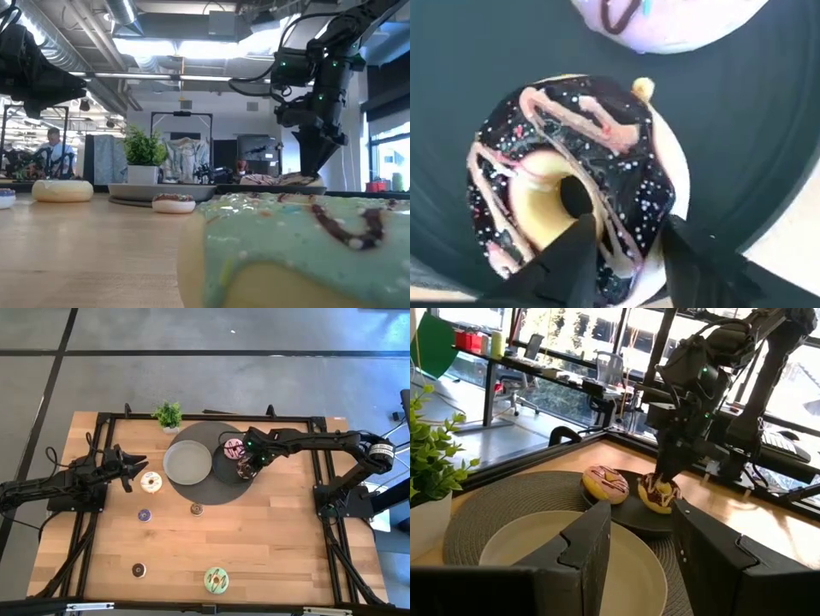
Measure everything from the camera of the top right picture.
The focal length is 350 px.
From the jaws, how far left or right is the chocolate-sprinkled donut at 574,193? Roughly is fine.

0.02 meters to the left

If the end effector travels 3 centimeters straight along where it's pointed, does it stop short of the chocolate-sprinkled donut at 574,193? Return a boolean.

False

